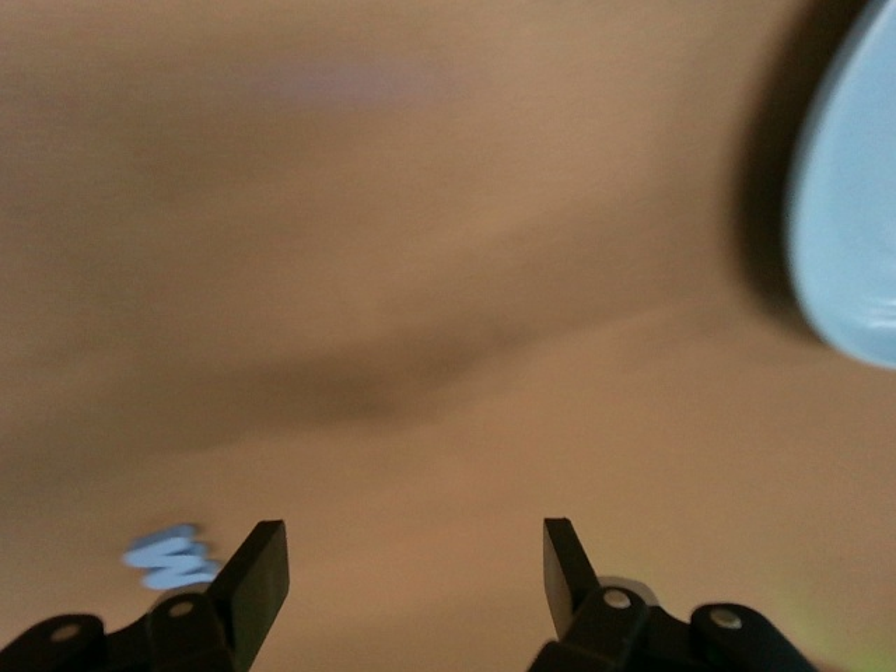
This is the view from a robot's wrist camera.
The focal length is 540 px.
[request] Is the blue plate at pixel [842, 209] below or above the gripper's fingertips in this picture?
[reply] Above.
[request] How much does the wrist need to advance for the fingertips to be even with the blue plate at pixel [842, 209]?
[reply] 45 mm.
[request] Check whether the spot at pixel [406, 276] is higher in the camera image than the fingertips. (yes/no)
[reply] Yes.
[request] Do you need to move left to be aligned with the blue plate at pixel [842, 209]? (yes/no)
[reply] No.
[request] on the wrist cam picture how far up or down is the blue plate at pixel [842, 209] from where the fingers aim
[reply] 103 mm up.
